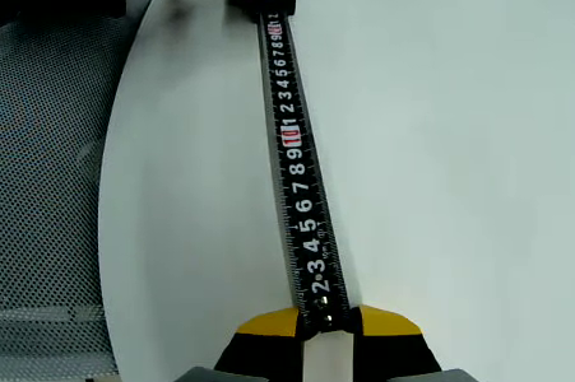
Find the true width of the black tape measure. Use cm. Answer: 2.2 cm
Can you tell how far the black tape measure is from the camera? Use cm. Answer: 11.3 cm
